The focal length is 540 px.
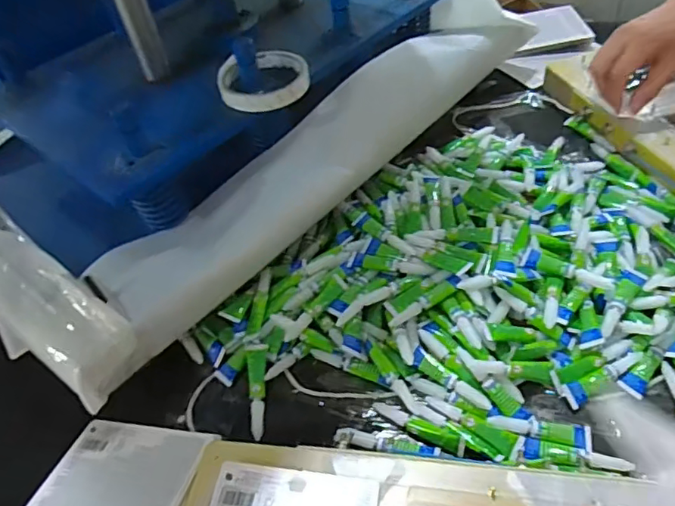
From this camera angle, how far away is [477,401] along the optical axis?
44.4 cm

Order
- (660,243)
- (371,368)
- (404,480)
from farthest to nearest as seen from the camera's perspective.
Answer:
1. (660,243)
2. (371,368)
3. (404,480)

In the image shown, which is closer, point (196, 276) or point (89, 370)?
point (89, 370)

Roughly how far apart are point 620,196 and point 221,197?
0.435m

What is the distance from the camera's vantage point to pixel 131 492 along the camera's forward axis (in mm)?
413

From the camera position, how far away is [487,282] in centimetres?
48.5

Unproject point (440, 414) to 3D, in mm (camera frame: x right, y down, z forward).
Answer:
(86, 134, 447)

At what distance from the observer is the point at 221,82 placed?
1.745 feet

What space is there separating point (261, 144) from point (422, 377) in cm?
29.2

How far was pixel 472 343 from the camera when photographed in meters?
0.456

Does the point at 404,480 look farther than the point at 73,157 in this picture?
No

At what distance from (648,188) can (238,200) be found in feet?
1.471

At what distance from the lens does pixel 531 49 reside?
30.76 inches

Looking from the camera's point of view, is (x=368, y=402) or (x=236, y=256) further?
(x=236, y=256)

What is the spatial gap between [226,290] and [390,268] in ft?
0.521

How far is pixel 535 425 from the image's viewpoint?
1.392 ft

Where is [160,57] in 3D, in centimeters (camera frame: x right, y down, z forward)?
(-18.4, -20.4, 56.2)

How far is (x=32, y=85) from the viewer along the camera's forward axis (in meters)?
0.594

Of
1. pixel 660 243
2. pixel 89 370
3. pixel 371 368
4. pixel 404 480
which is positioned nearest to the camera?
pixel 404 480

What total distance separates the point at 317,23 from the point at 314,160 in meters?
0.219

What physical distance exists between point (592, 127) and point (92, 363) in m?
0.609

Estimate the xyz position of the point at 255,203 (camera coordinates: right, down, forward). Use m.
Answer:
(-0.081, -0.050, 0.536)

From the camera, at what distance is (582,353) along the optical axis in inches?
17.97
